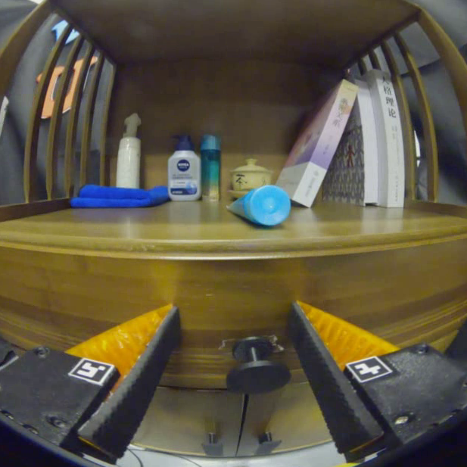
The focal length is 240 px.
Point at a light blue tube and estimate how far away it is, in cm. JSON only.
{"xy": [263, 207], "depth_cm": 17.7}
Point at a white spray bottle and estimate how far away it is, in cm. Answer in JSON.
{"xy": [129, 154], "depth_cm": 42.5}
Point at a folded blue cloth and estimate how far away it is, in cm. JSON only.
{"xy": [116, 197], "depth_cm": 33.5}
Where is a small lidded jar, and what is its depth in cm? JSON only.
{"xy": [250, 175], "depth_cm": 41.0}
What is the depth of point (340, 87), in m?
0.303
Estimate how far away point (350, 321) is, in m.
0.140
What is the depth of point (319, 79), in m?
0.471
